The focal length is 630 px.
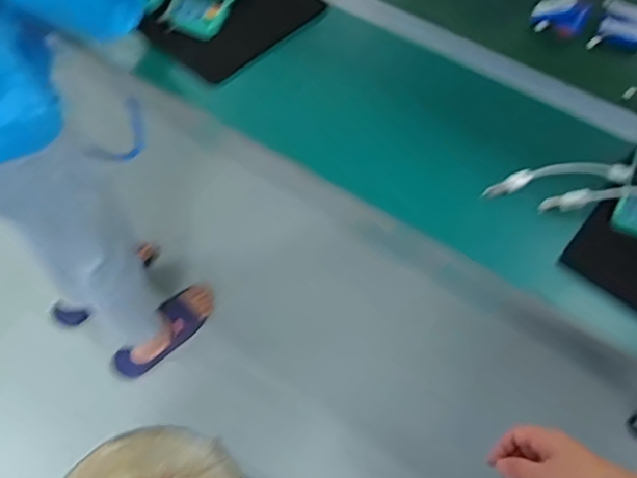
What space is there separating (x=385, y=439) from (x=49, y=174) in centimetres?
81.6

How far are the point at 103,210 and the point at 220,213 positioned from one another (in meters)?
0.321

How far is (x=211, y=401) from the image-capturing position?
1.296m

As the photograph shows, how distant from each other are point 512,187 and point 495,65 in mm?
213

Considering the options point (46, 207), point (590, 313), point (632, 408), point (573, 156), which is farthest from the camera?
point (632, 408)

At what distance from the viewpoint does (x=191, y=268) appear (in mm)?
1399

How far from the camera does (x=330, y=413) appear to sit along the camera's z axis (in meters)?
1.308

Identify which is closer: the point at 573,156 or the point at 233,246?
the point at 573,156

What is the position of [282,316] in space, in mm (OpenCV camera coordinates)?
(-79, 169, 1371)

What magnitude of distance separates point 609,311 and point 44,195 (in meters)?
0.857

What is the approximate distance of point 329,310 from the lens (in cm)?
137.2

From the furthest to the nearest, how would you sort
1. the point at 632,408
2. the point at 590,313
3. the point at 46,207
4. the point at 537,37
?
the point at 632,408, the point at 46,207, the point at 537,37, the point at 590,313

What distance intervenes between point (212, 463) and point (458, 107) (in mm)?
614

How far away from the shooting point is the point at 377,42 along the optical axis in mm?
931

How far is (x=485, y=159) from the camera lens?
89.6cm

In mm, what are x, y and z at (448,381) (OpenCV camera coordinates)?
(282, 310, 1351)

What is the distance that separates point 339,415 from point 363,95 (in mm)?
699

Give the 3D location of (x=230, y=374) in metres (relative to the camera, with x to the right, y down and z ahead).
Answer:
(-0.186, 0.286, 1.322)

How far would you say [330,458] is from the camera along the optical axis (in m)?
1.262

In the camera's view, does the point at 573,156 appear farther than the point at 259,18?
No

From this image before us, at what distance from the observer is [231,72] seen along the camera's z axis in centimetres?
95.4

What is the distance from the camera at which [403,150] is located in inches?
36.98
